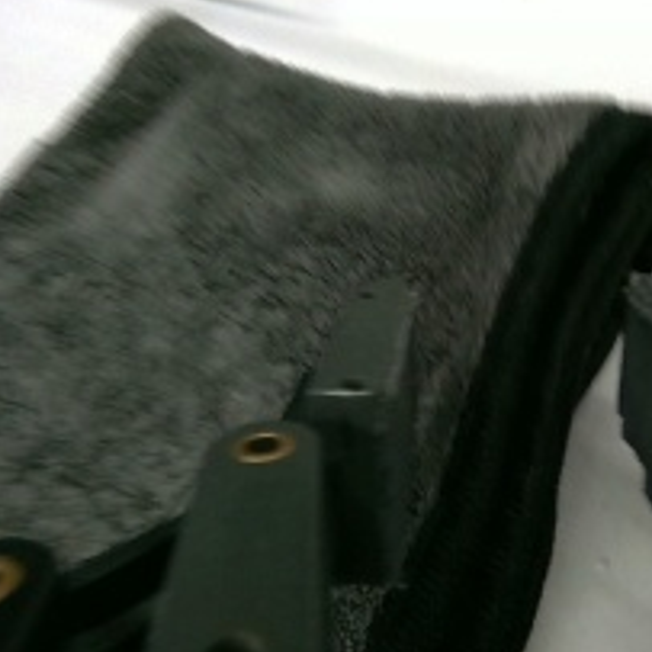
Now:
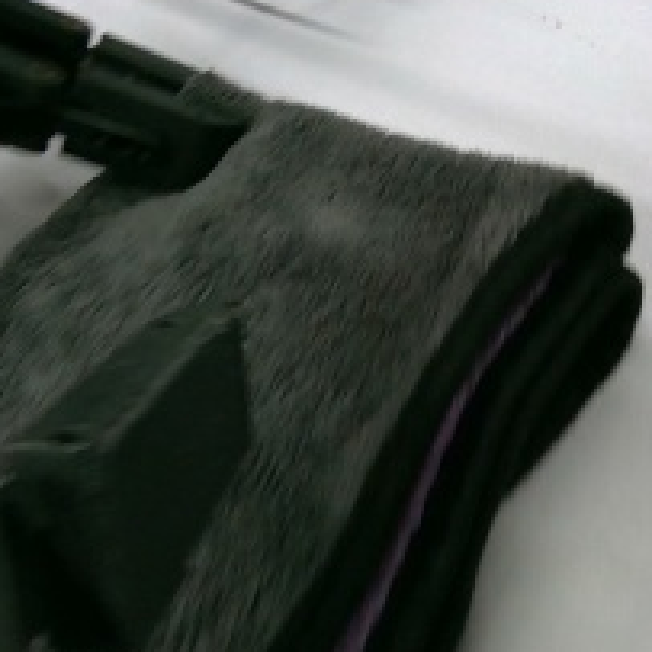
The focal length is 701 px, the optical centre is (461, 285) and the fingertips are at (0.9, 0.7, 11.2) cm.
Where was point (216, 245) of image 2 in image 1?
[221, 215]
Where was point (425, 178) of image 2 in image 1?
[439, 127]
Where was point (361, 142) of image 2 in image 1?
[357, 101]
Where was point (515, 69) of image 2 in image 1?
[488, 38]
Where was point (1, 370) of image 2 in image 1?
out of view
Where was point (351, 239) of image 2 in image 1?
[372, 198]
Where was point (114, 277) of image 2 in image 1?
[101, 255]
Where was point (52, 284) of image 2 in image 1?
[16, 267]
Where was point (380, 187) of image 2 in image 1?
[389, 145]
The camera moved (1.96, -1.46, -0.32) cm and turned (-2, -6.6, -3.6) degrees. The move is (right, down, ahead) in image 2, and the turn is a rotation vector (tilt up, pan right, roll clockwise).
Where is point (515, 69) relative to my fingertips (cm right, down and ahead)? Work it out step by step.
Match in image 1: (488, 38)
Lens distortion: small
Without the rotation = (488, 38) rotated by (2, 6.6, 3.6) degrees = (587, 12)
Parallax in x = 587 − 515 = 72 px
Pixels from centre = 587 − 461 = 126 px
Depth = (focal length × move right − pixels from centre × move ahead) ÷ parallax = (701 × 1.96 − 126 × (-0.32)) ÷ 72 = (1373.96 − (-40.32)) ÷ 72 = 1414.28 ÷ 72 = 19.6 cm
Right of the camera = (x − centre x) × depth ÷ focal length = (515 − 461) × 19.6 ÷ 701 = 1.5 cm
Down from the camera = (y − centre y) × depth ÷ focal length = (69 − 285) × 19.6 ÷ 701 = -6.0 cm
From the fingertips = (right, down, depth) − fingertips = (1.5, -6.0, 19.6) − (0.9, 0.7, 11.2) = (0.6, -6.7, 8.4) cm
If I closed now, would that point be between the fingertips? no
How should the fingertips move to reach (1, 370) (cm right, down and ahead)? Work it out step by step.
Match in image 1: out of view, so can't triangulate
Estimated depth ≈ 15.8 cm
Right of the camera ≈ -10.5 cm
Down from the camera ≈ 2.0 cm
From the fingertips = (right, down, depth) − fingertips = (-10.5, 2.0, 15.8) − (0.9, 0.7, 11.2) = (-11.4, 1.3, 4.6) cm
If I closed now, would that point be between the fingertips? no
